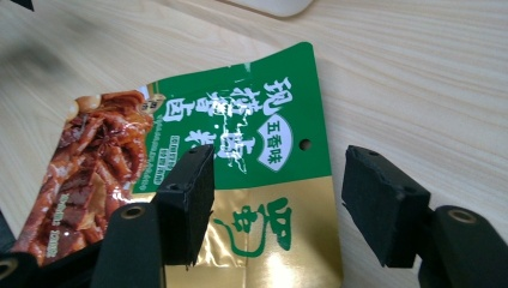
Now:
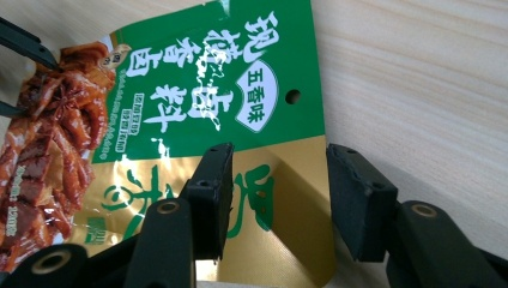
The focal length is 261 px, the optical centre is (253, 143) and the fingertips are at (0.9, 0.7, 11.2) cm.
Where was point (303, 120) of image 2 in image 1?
[313, 163]
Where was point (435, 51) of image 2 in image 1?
[411, 113]
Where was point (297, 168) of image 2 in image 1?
[311, 201]
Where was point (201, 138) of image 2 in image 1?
[228, 175]
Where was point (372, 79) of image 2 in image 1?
[365, 132]
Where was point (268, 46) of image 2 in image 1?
[284, 103]
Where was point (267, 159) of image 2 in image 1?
[286, 192]
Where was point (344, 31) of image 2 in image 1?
[342, 95]
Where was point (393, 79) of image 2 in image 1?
[381, 133]
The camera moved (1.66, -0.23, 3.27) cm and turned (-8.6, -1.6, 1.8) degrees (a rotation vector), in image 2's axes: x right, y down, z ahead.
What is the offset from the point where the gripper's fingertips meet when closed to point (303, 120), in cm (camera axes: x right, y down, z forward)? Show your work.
In image 1: (313, 163)
Lens distortion: small
With the camera's turn undone = (313, 163) rotated by (8.6, 1.6, -1.8) degrees = (321, 122)
Shift in x = 321 - 303 = 18 px
Pixels from centre = 321 - 253 = 68 px
Depth = (focal length * move right - pixels from centre * move ahead) / shift = (261 * 1.66 - 68 * 3.27) / 18 = (433.26 - 222.36) / 18 = 210.9 / 18 = 11.7 cm
Right of the camera = (x - centre x) * depth / focal length = (303 - 253) * 11.7 / 261 = 2.2 cm
Down from the camera = (y - centre y) * depth / focal length = (120 - 143) * 11.7 / 261 = -1.0 cm
From the fingertips = (right, down, depth) - fingertips = (2.2, -1.0, 11.7) - (0.9, 0.7, 11.2) = (1.3, -1.7, 0.5) cm
Between the fingers? maybe
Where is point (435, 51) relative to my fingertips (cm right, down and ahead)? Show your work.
In image 1: (411, 113)
Lens distortion: small
With the camera's turn undone = (411, 113) rotated by (8.6, 1.6, -1.8) degrees = (425, 66)
Shift in y = 66 - 51 = 15 px
Pixels from centre = 66 - 143 = -77 px
Depth = (focal length * move down - pixels from centre * move ahead) / shift = (261 * (-0.23) - (-77) * 3.27) / 15 = (-60.03 - (-251.79)) / 15 = 191.76 / 15 = 12.8 cm
Right of the camera = (x - centre x) * depth / focal length = (435 - 253) * 12.8 / 261 = 8.9 cm
Down from the camera = (y - centre y) * depth / focal length = (51 - 143) * 12.8 / 261 = -4.5 cm
From the fingertips = (right, down, depth) - fingertips = (8.9, -4.5, 12.8) - (0.9, 0.7, 11.2) = (8.0, -5.2, 1.6) cm
Between the fingers? no
